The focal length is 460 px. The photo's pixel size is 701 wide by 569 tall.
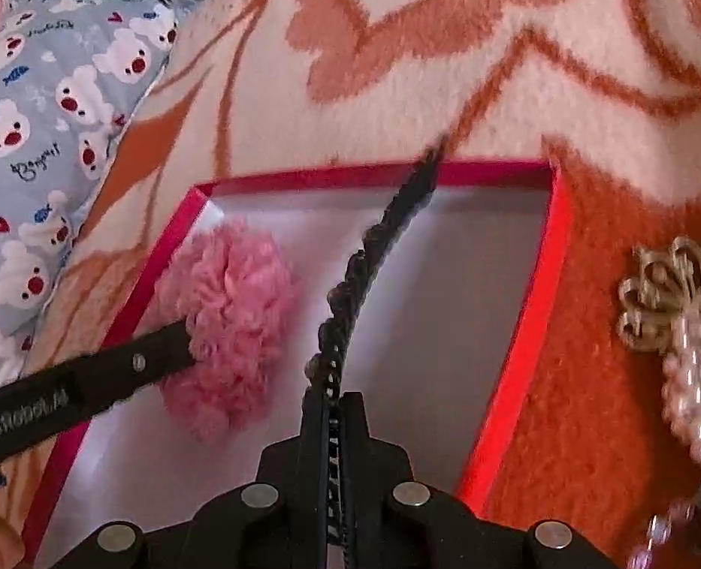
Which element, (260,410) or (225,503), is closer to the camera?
(225,503)

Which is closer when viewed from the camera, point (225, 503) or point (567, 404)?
point (225, 503)

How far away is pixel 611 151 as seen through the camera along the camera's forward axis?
15.9 cm

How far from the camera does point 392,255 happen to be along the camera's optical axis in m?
0.181

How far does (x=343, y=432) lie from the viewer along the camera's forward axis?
10.4 cm

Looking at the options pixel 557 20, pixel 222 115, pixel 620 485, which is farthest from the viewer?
pixel 222 115

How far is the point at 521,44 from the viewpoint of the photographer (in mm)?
201

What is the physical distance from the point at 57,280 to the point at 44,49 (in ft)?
0.886

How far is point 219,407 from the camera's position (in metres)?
0.173

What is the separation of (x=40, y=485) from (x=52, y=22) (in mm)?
513

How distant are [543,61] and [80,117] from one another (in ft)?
1.500

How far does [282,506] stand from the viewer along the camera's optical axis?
7.8cm

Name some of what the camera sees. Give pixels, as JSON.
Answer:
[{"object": "comb", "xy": [379, 250]}]

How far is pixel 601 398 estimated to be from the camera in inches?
4.84

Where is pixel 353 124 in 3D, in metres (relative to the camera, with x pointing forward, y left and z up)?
(0.246, -0.002, 0.088)

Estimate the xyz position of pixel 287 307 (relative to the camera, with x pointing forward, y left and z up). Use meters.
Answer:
(0.185, 0.025, -0.009)

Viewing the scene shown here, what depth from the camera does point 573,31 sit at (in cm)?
18.7

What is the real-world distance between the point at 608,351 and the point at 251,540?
0.379 ft
